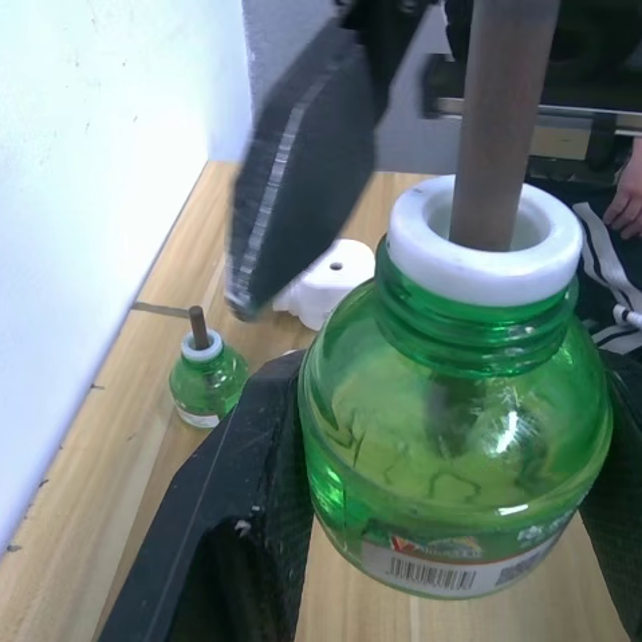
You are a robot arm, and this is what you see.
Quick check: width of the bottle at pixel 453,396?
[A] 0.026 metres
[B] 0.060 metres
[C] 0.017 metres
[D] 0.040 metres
D
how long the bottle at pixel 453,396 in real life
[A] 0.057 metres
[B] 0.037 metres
A
